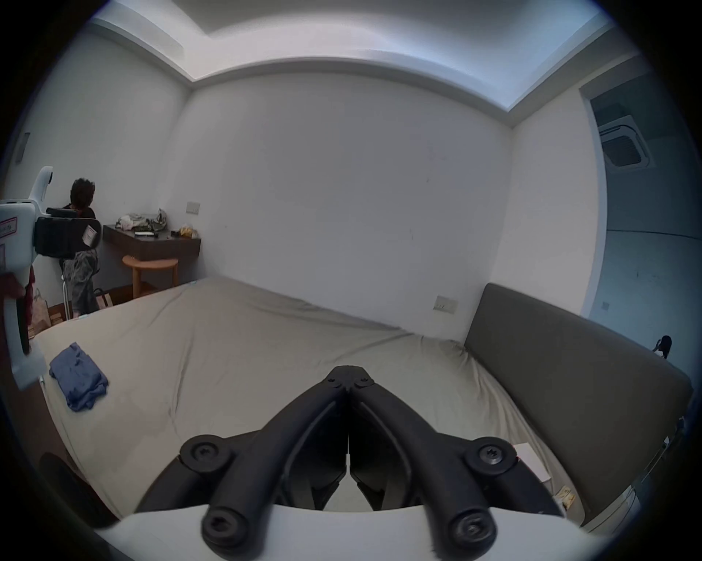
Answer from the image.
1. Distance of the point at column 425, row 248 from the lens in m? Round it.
~1.3 metres
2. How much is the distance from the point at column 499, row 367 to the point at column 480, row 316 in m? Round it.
~0.4 metres
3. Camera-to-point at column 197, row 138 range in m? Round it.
~1.3 metres
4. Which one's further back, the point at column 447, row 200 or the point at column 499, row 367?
The point at column 447, row 200
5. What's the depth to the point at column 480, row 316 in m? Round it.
~1.3 metres
